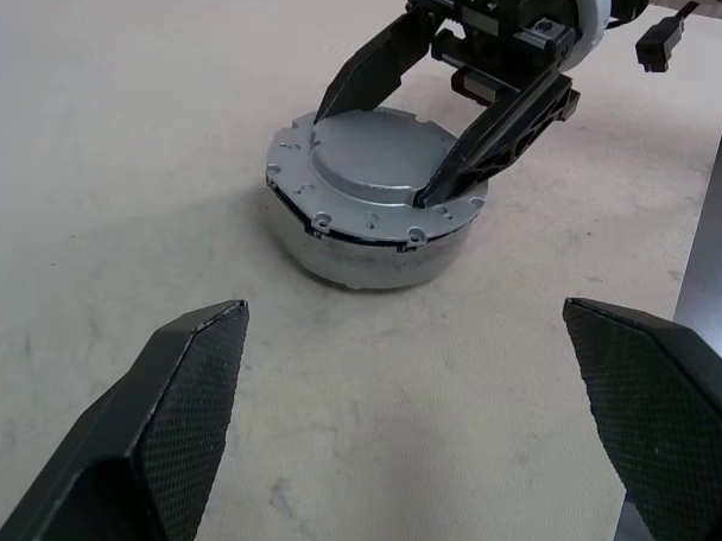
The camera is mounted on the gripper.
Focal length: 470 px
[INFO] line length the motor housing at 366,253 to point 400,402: 2.0 inches.
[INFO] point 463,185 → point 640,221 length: 4.1 inches.
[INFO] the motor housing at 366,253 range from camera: 6.3 inches.
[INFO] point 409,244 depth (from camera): 6.3 inches.
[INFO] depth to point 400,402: 5.7 inches.
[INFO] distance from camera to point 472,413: 5.7 inches.
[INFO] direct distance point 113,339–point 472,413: 4.6 inches.
